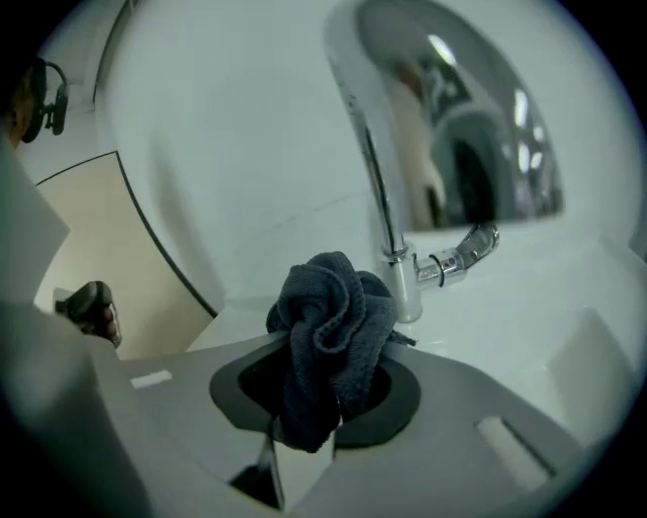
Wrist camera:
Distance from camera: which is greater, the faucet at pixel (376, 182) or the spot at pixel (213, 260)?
The spot at pixel (213, 260) is farther.
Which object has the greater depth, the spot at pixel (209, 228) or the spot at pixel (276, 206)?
Farther: the spot at pixel (209, 228)
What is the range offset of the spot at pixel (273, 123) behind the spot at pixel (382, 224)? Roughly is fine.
About 4 cm.
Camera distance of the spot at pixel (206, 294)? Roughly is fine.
Looks like 55 cm.
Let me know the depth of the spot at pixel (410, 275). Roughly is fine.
15 cm or so.
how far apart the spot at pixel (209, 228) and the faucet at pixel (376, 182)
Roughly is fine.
About 41 cm.
